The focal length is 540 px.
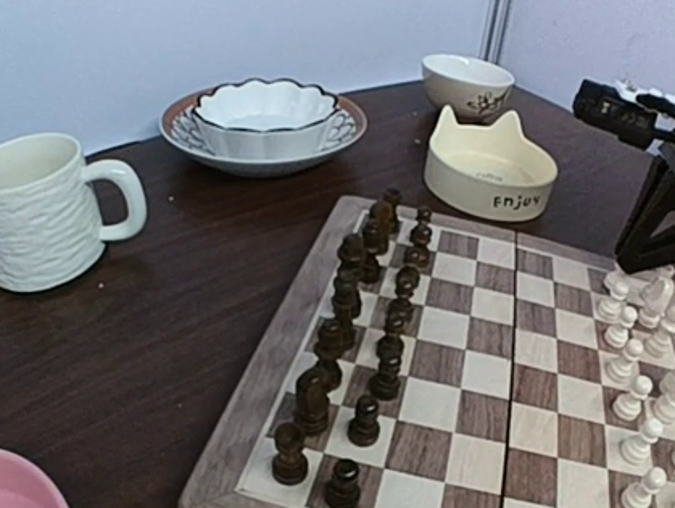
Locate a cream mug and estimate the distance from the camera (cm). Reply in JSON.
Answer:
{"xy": [52, 210], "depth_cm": 33.3}

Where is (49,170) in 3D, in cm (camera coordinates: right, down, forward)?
(-22.1, -6.9, 37.7)

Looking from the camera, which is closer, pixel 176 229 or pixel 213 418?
pixel 213 418

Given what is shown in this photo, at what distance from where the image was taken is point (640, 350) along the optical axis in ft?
1.01

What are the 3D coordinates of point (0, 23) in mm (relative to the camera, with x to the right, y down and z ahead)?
(-316, -228, 420)

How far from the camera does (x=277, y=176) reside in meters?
0.51

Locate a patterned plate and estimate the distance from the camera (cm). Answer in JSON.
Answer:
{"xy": [184, 121], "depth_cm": 51.2}

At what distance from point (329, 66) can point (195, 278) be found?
433 millimetres

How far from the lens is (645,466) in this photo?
9.70 inches

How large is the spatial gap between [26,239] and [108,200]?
135mm

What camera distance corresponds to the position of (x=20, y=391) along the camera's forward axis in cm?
28.5

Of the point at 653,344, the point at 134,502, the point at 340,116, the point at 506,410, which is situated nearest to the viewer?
the point at 134,502

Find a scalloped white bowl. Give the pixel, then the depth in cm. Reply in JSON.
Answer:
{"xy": [265, 104], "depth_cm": 56.6}

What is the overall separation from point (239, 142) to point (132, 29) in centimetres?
19.9

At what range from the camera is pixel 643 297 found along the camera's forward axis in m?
0.36

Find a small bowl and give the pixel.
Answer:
(466,81)

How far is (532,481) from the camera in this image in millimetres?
237

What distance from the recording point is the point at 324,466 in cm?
23.9

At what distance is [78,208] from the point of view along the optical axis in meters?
0.35

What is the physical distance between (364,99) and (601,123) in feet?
1.40

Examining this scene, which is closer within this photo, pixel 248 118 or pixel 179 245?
pixel 179 245

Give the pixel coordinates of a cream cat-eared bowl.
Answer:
[488, 170]
